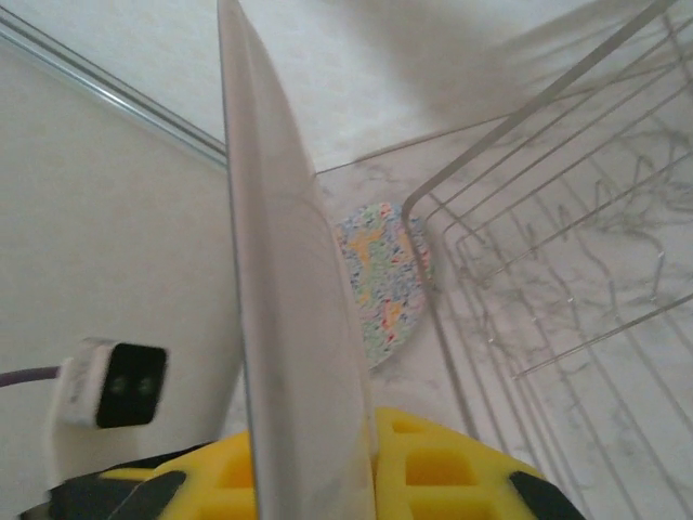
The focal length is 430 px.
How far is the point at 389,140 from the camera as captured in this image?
66.4 cm

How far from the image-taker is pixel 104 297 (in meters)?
0.69

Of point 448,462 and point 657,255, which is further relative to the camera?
point 657,255

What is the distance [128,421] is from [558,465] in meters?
0.34

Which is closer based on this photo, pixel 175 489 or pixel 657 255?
pixel 175 489

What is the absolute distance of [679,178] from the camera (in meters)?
0.38

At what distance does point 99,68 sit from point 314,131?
1.162ft

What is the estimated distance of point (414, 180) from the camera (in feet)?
2.05

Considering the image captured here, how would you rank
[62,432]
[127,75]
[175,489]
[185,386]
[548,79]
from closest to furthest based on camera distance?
1. [175,489]
2. [62,432]
3. [548,79]
4. [127,75]
5. [185,386]

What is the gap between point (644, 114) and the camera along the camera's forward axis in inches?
16.27

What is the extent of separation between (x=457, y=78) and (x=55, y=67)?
0.60m

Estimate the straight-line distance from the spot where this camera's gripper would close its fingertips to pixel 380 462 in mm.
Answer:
27

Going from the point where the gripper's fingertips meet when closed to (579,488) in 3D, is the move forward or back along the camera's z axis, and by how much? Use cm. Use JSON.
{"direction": "forward", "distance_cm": 25.4}

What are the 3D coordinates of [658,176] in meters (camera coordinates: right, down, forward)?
(0.289, -0.081, 0.390)

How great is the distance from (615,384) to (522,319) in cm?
10.1

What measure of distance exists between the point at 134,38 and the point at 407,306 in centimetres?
51.4

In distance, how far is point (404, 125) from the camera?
61.6cm

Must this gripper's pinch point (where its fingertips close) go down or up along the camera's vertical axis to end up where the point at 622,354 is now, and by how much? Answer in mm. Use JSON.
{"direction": "down", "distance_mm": 42}

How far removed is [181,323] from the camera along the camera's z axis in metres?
0.77

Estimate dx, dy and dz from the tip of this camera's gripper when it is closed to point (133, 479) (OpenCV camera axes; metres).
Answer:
(-0.081, 0.046, 0.066)

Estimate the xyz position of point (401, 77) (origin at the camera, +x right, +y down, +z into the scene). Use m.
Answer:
(0.068, -0.230, 0.526)

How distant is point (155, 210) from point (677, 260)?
0.74m

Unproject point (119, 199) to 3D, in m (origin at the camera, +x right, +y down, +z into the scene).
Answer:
(-0.382, -0.107, 0.713)

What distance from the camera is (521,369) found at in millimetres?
416

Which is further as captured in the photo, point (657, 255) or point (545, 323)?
point (545, 323)

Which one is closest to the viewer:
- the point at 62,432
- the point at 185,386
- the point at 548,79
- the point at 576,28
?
the point at 62,432

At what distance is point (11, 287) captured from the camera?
1.984 ft
